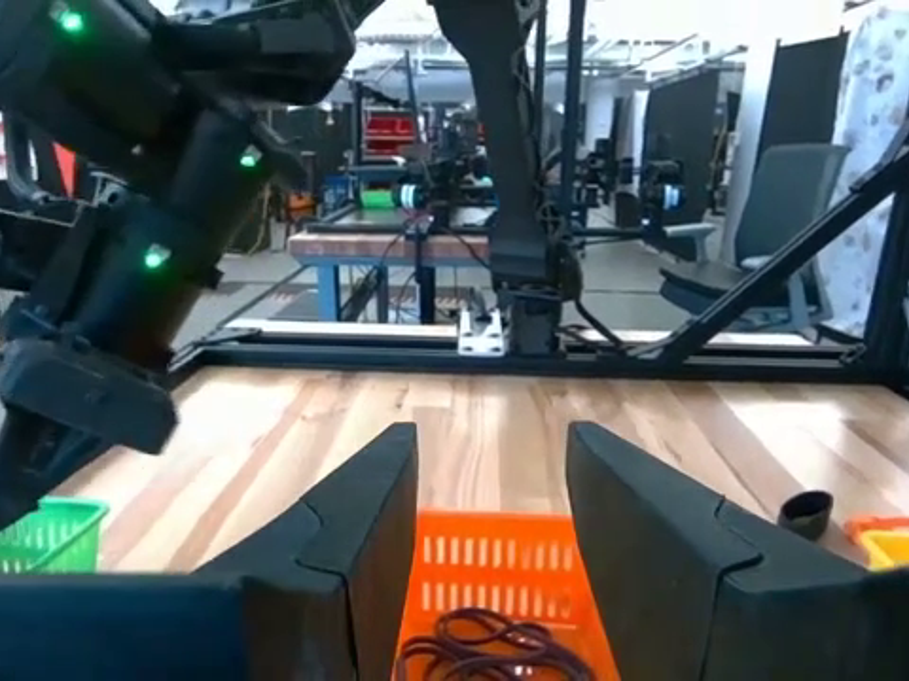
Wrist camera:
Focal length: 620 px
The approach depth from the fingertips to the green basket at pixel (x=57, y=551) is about 136 mm.
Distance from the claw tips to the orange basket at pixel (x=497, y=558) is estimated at 215 mm.
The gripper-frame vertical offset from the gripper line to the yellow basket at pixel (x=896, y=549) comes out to 133 mm down.
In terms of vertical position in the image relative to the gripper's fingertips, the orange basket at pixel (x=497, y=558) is further down.
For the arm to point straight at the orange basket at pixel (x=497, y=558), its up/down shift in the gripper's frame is 149 mm down.
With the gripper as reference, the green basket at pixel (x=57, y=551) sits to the left.
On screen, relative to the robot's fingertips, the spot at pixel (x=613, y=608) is lower.
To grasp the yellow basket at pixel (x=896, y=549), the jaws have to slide right.
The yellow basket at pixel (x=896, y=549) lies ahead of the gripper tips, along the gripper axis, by 141 mm.
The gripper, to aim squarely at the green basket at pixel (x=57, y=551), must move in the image down.
